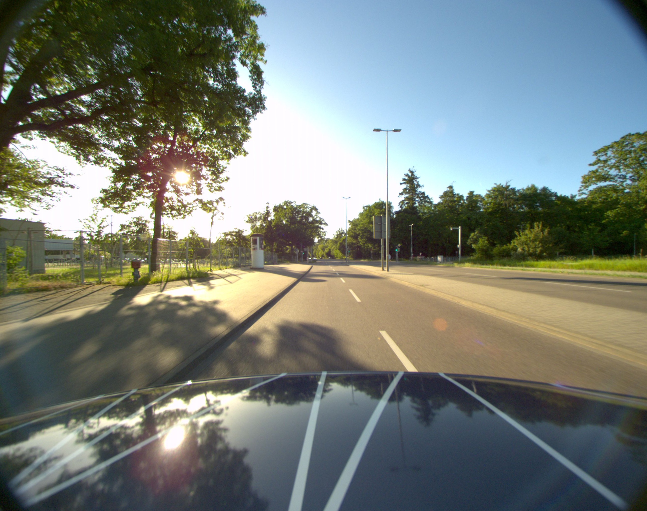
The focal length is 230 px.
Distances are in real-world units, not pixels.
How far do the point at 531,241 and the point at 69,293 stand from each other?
129ft

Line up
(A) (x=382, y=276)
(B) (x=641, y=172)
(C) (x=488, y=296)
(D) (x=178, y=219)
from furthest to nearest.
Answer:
(B) (x=641, y=172) → (D) (x=178, y=219) → (A) (x=382, y=276) → (C) (x=488, y=296)

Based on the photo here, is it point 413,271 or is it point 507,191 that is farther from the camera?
point 507,191

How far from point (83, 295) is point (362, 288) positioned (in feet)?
38.6

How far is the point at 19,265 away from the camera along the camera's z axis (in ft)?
33.1

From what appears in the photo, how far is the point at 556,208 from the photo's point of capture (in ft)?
205

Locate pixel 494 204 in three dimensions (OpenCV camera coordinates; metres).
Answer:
(52.67, -16.62, 70.61)

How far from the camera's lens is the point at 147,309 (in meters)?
6.83

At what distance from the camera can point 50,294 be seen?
346 inches

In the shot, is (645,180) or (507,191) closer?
(645,180)

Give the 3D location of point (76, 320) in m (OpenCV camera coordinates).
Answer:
(-6.09, 1.53, 5.58)

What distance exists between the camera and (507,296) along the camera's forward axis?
8.83m

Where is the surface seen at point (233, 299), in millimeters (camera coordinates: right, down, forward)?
(-3431, 1541, 8504)

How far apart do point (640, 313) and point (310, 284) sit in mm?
12087

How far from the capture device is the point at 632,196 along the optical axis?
4396 cm

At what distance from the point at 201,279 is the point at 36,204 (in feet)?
25.2

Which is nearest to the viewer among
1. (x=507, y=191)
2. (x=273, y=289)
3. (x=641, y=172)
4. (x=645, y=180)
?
(x=273, y=289)

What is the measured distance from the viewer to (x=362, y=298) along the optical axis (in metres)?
9.29

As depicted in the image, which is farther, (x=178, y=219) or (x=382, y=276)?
(x=178, y=219)

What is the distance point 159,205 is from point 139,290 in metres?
10.5

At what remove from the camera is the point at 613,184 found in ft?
149

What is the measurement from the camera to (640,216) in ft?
140

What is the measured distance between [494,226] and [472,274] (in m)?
60.2
